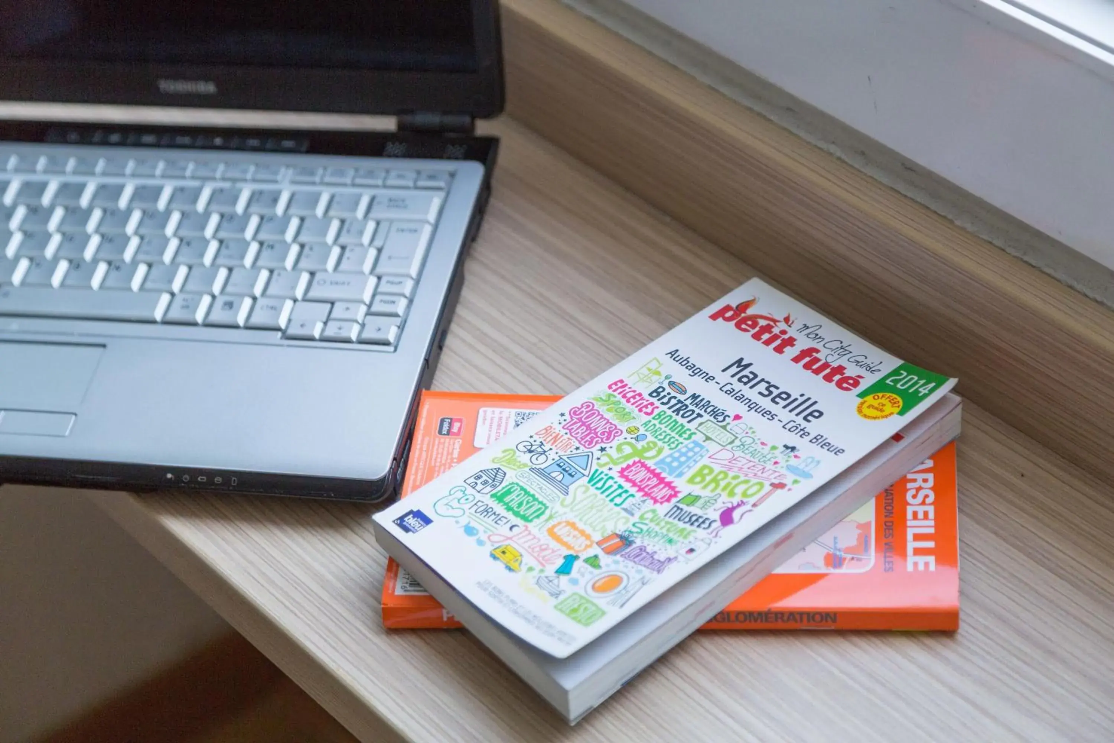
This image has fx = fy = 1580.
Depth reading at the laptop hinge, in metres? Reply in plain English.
Looking through the camera, the laptop hinge is about 0.724 m away.
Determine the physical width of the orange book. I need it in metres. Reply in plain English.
The orange book measures 0.098 m across.
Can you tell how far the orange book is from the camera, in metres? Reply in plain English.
From the lens, the orange book is about 0.570 m away.
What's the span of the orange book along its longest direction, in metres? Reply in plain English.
The real-world length of the orange book comes to approximately 0.205 m.
